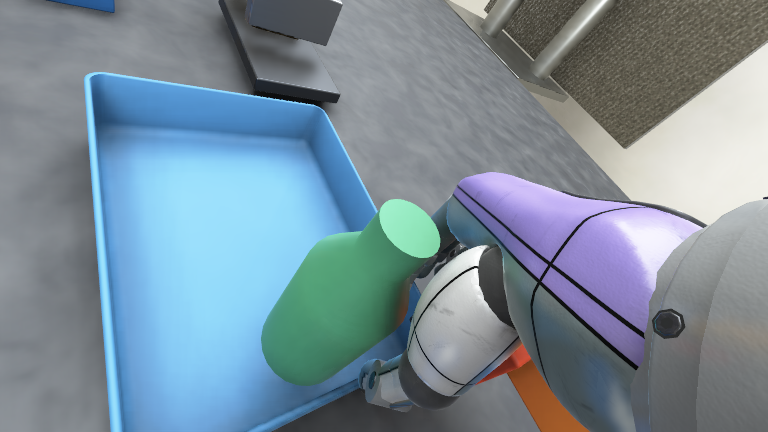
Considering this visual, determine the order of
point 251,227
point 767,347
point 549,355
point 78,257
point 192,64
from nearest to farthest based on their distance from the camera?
point 767,347, point 549,355, point 78,257, point 251,227, point 192,64

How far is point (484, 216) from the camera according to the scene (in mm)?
101

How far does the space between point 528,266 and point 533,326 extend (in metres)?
0.012

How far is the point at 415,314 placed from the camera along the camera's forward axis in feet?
0.340

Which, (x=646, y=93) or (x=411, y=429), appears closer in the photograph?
(x=411, y=429)

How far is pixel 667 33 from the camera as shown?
105.7cm

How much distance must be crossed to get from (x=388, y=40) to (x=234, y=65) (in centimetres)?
37.6

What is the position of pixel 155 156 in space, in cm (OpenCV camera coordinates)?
(-15.9, -4.2, 23.1)

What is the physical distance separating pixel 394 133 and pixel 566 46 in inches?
42.23

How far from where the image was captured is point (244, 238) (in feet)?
0.745

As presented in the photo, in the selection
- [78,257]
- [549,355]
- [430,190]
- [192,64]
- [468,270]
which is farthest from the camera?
[430,190]

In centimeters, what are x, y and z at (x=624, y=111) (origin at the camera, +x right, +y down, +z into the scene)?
(84.0, -36.5, 115.9)

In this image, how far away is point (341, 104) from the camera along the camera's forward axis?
1.339 ft

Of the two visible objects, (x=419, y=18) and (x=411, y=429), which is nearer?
(x=411, y=429)

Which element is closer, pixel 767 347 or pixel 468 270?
pixel 767 347

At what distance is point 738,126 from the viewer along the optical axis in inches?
47.86

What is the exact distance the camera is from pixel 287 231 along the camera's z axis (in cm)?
24.8

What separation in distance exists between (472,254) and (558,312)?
3.3cm

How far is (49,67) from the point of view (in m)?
0.240

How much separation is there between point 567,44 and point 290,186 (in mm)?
1266

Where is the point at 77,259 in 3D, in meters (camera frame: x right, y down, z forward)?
(-0.164, 0.023, 0.178)

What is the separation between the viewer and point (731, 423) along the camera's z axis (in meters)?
0.034
